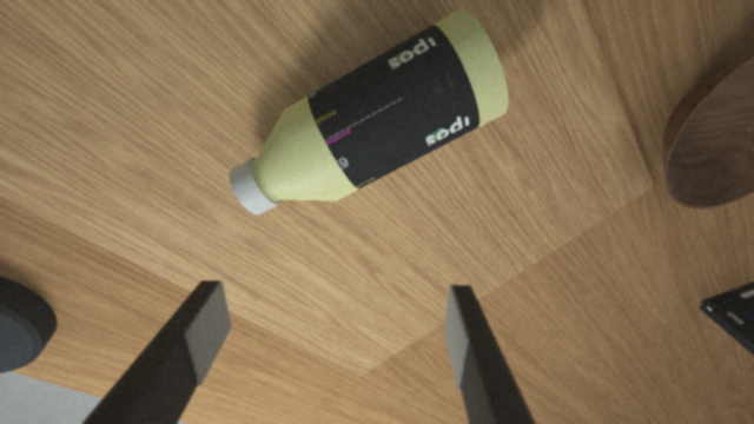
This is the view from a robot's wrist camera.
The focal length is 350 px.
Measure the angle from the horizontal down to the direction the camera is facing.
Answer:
55 deg
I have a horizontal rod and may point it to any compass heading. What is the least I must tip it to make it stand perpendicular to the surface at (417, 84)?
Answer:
57 deg
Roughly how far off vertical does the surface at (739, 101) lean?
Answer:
90 deg
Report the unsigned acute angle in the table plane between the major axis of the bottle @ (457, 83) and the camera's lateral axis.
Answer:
26 deg
